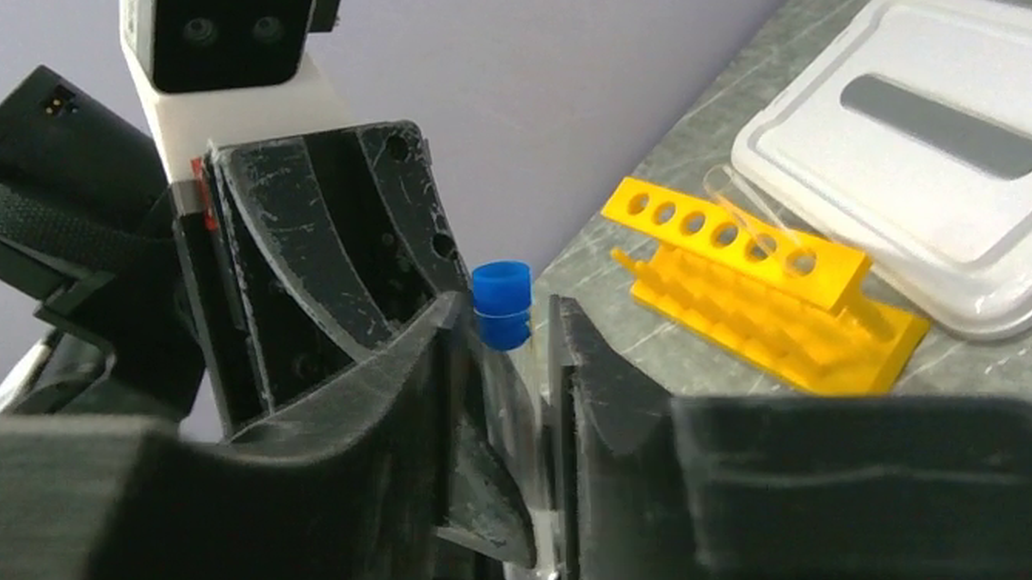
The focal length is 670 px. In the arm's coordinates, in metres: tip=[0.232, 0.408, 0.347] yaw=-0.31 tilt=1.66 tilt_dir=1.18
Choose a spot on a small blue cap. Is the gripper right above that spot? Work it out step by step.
Small blue cap: at (502, 278)
Where the gripper would land: (509, 312)
Offset right in the picture ~ 0.006 m
Offset up in the picture ~ 0.000 m
Picture right, in the arm's axes = (cos(yaw), sin(yaw)) = (cos(-0.31), sin(-0.31)) = (0.952, -0.305)
Picture up, in the arm's axes = (-sin(yaw), cos(yaw)) = (0.305, 0.952)
Move = offset right * picture right + offset up * picture up = 0.006 * (0.952, -0.305) + 0.000 * (0.305, 0.952) = (0.006, -0.002) m
Goal = tip + move = (0.232, 0.408) + (0.006, -0.002) = (0.238, 0.406) m
Distance to move = sqrt(0.006**2 + (-0.002)**2) = 0.006 m
Lined up (within 0.02 m)? 0.006 < 0.02, so yes
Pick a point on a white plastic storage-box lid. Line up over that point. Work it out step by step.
White plastic storage-box lid: at (966, 142)
Where the gripper would land: (509, 312)
Offset right in the picture ~ 0.128 m
Offset up in the picture ~ 0.273 m
Picture right, in the arm's axes = (cos(yaw), sin(yaw)) = (cos(-0.31), sin(-0.31)) = (0.952, -0.305)
Picture up, in the arm's axes = (-sin(yaw), cos(yaw)) = (0.305, 0.952)
Move = offset right * picture right + offset up * picture up = 0.128 * (0.952, -0.305) + 0.273 * (0.305, 0.952) = (0.205, 0.221) m
Goal = tip + move = (0.232, 0.408) + (0.205, 0.221) = (0.437, 0.629) m
Distance to move = sqrt(0.205**2 + 0.221**2) = 0.301 m
Lined up already (within 0.02 m)? 0.301 >= 0.02, so no
